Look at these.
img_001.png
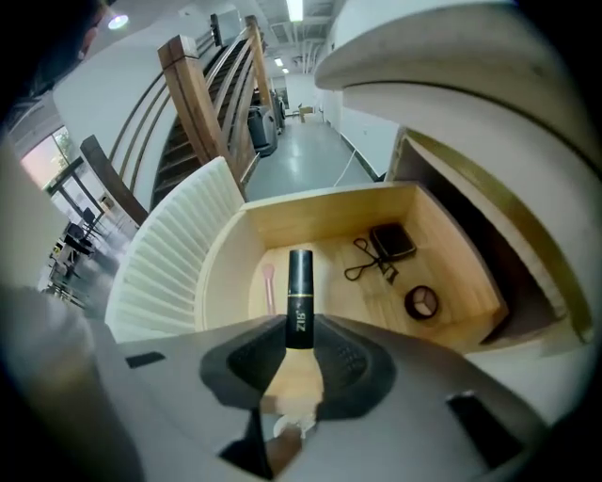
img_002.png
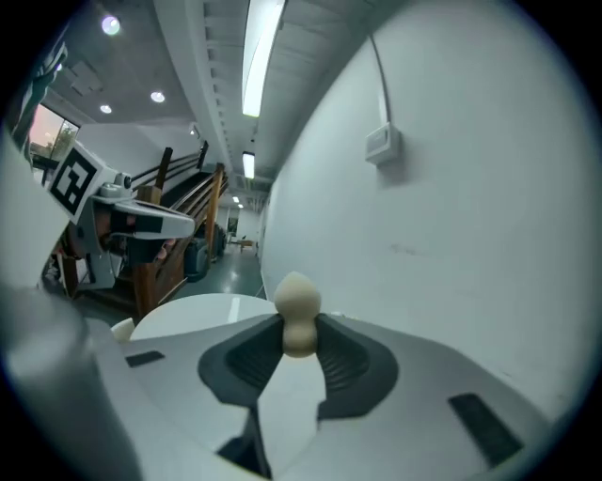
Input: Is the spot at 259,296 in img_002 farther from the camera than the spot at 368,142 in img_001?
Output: Yes
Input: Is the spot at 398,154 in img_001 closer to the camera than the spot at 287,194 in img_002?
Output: Yes
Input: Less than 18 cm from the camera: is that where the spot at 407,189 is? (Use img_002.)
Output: No
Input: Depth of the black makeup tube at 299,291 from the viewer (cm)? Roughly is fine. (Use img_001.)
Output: 11
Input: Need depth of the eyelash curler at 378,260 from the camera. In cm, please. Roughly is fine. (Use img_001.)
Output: 21
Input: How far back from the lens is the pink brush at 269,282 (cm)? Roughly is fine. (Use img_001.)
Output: 23
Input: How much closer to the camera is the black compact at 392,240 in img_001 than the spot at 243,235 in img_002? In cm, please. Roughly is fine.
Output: 448
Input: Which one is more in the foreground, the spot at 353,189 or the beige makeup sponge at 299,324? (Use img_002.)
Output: beige makeup sponge at 299,324
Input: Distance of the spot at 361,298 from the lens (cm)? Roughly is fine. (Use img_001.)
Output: 19
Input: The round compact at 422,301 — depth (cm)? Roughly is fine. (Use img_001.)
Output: 16
